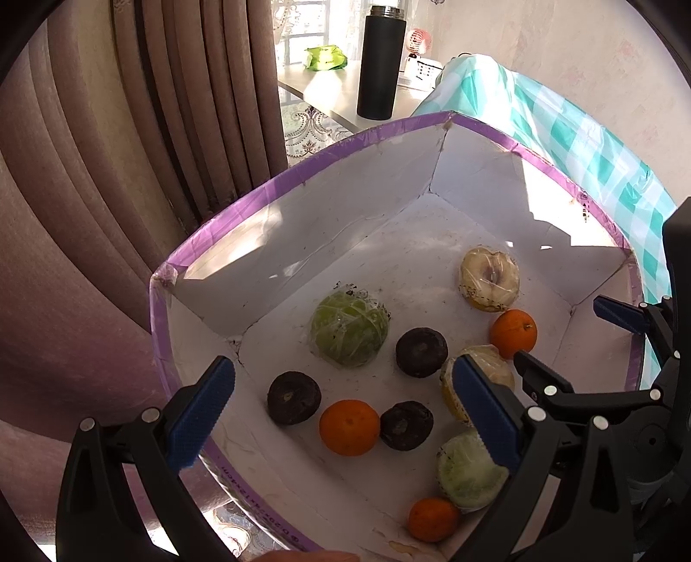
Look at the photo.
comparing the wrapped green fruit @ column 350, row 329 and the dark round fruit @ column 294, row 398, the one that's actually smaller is the dark round fruit.
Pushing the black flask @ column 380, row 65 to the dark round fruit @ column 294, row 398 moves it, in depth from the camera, closer
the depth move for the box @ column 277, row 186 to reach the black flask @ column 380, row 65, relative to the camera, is farther
